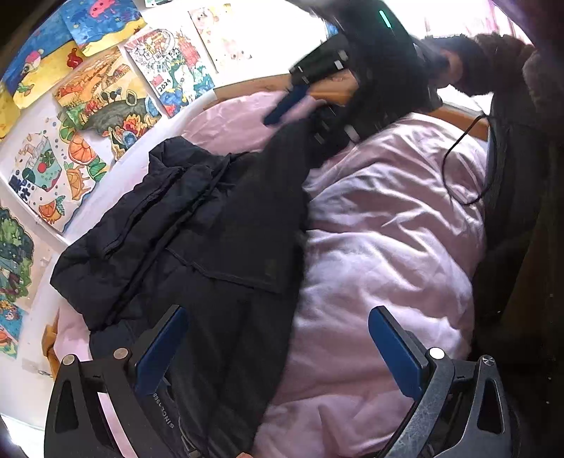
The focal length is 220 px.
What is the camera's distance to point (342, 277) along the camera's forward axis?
0.192 metres

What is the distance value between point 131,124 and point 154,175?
1.013 feet

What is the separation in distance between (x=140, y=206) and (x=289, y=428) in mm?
422

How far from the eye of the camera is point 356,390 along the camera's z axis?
0.428 feet

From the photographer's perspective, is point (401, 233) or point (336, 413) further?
point (401, 233)

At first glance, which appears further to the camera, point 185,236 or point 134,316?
point 185,236

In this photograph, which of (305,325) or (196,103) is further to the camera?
(196,103)

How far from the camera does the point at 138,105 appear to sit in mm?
488

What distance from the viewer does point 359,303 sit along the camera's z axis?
0.559ft

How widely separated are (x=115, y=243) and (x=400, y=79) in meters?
0.457

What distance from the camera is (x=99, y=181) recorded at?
478 mm

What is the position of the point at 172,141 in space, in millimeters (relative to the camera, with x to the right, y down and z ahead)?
(-283, -276, 487)

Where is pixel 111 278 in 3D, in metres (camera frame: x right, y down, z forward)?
(-0.293, 0.058, 0.297)

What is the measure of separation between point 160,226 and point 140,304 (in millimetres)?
140

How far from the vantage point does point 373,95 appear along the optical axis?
0.120m

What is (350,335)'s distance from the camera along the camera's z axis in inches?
6.10

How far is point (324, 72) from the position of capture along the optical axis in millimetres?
150

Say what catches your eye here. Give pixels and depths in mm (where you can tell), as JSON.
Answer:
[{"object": "dark navy padded jacket", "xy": [197, 226], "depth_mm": 370}, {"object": "thin black cord", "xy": [443, 166]}, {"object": "pink duvet", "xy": [381, 254], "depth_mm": 201}]
